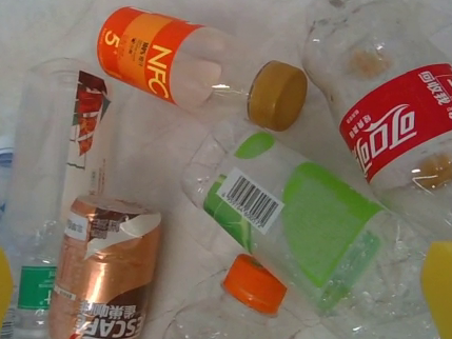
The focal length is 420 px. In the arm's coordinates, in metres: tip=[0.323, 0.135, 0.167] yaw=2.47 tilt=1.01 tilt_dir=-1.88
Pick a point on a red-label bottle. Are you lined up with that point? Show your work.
Red-label bottle: at (413, 130)
Spot straight below the gripper: (336, 284)
Gap right in the picture ≈ 0.042 m
Gap up in the picture ≈ 0.058 m
Picture right, in the arm's axes = (cos(yaw), sin(yaw)) = (cos(2.47), sin(2.47)) = (-0.783, 0.622)
Picture up, in the arm's axes = (-sin(yaw), cos(yaw)) = (-0.622, -0.783)
Move = gap right × picture right + gap up × picture up = 0.042 × (-0.783, 0.622) + 0.058 × (-0.622, -0.783) = (-0.069, -0.019) m
New position = tip + move = (0.323, 0.135) + (-0.069, -0.019) = (0.254, 0.116) m
Length of the move = √((-0.069)² + (-0.019)²) = 0.072 m
Lined up (within 0.02 m)? 0.072 ≥ 0.02, so no
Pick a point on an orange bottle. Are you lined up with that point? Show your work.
Orange bottle: at (172, 62)
Spot straight below the gripper: (336, 284)
Gap right in the picture ≈ -0.082 m
Gap up in the picture ≈ 0.133 m
Picture right, in the arm's axes = (cos(yaw), sin(yaw)) = (cos(2.47), sin(2.47)) = (-0.783, 0.622)
Picture up, in the arm's axes = (-sin(yaw), cos(yaw)) = (-0.622, -0.783)
Move = gap right × picture right + gap up × picture up = -0.082 × (-0.783, 0.622) + 0.133 × (-0.622, -0.783) = (-0.019, -0.155) m
New position = tip + move = (0.323, 0.135) + (-0.019, -0.155) = (0.304, -0.020) m
Length of the move = √((-0.019)² + (-0.155)²) = 0.156 m
Lined up (within 0.02 m)? 0.156 ≥ 0.02, so no
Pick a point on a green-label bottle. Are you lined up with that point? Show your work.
Green-label bottle: at (308, 219)
Spot straight below the gripper: (336, 284)
Gap right in the picture ≈ -0.008 m
Gap up in the picture ≈ 0.027 m
Picture right, in the arm's axes = (cos(yaw), sin(yaw)) = (cos(2.47), sin(2.47)) = (-0.783, 0.622)
Picture up, in the arm's axes = (-sin(yaw), cos(yaw)) = (-0.622, -0.783)
Move = gap right × picture right + gap up × picture up = -0.008 × (-0.783, 0.622) + 0.027 × (-0.622, -0.783) = (-0.011, -0.026) m
New position = tip + move = (0.323, 0.135) + (-0.011, -0.026) = (0.312, 0.109) m
Length of the move = √((-0.011)² + (-0.026)²) = 0.028 m
Lined up (within 0.02 m)? 0.028 ≥ 0.02, so no
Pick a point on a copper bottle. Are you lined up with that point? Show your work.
Copper bottle: at (101, 287)
Spot straight below the gripper: (336, 284)
Gap right in the picture ≈ -0.135 m
Gap up in the picture ≈ 0.004 m
Picture right, in the arm's axes = (cos(yaw), sin(yaw)) = (cos(2.47), sin(2.47)) = (-0.783, 0.622)
Picture up, in the arm's axes = (-sin(yaw), cos(yaw)) = (-0.622, -0.783)
Move = gap right × picture right + gap up × picture up = -0.135 × (-0.783, 0.622) + 0.004 × (-0.622, -0.783) = (0.103, -0.087) m
New position = tip + move = (0.323, 0.135) + (0.103, -0.087) = (0.426, 0.048) m
Length of the move = √(0.103² + (-0.087)²) = 0.135 m
Lined up (within 0.02 m)? 0.135 ≥ 0.02, so no
